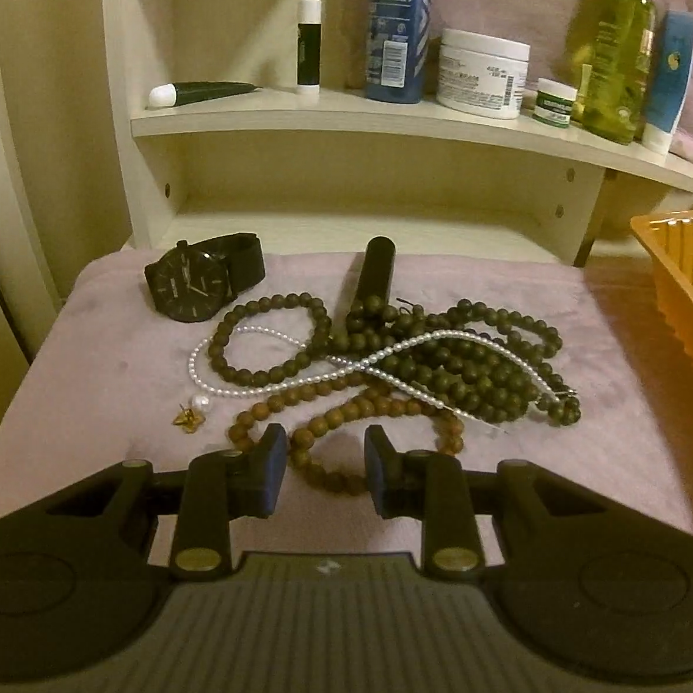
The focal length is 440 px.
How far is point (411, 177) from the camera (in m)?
0.355
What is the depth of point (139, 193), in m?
0.268
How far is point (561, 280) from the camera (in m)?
0.280
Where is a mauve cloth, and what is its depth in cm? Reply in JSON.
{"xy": [98, 399], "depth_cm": 18.7}
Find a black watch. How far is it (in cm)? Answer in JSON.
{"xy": [193, 279], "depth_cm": 22.4}
